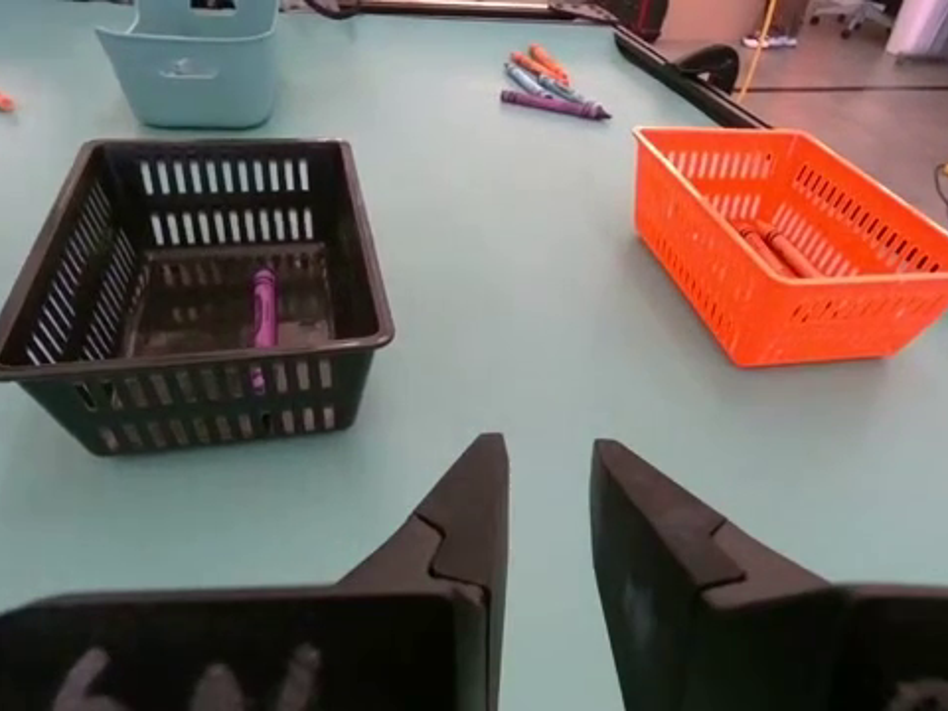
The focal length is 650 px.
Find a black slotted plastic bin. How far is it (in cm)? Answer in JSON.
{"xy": [178, 297], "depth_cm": 28.4}
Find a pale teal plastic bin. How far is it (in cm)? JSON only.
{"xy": [188, 60], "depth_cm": 38.6}
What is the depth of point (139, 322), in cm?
26.7
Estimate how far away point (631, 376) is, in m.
0.279
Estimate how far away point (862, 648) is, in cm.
3.9
